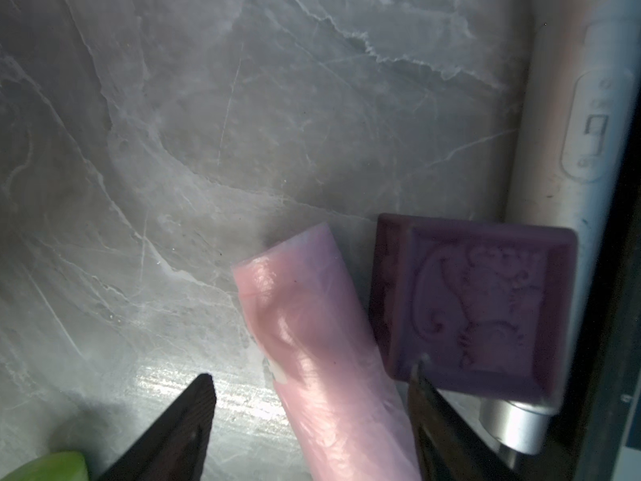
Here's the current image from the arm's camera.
<question>Starting at the middle of the photo, does the path to the purple cube at column 472, row 293 head away from or towards the left border? Return JSON.</question>
<answer>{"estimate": "away from"}</answer>
<question>From the wrist camera's view, on which side of the gripper, left or right, could another object sit without sharing the purple cube at column 472, row 293's side? Return JSON.</question>
<answer>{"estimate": "left"}</answer>
